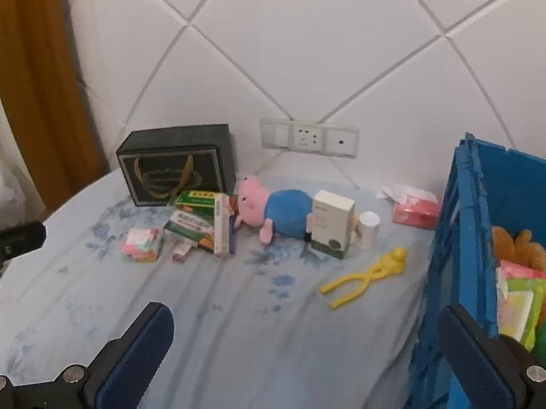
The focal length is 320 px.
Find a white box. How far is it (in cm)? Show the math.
Location: (333, 212)
Edge pixels: (312, 223), (353, 225)
Span in the image = √((353 − 312)² + (225 − 223)²) = 41 px
True span ≈ 8.4 cm
Depth = focal length × true span / span in the image = 320 × 8.4 / 41 = 65.6 cm
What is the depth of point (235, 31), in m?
0.66
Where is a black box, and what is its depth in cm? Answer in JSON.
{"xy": [155, 158], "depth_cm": 69.7}
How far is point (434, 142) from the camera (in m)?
0.73
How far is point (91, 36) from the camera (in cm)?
69.7
